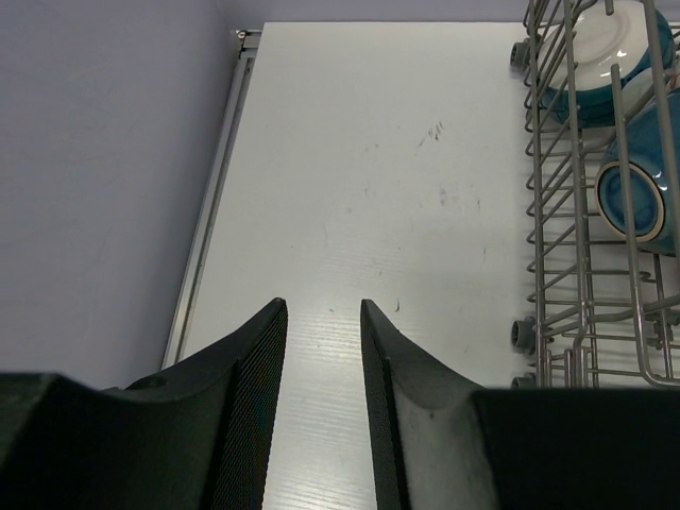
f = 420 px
the rack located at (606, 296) forward separation from the jaw tips along the gripper's pointing direction - 143 mm
the rack left-right relation to gripper - right
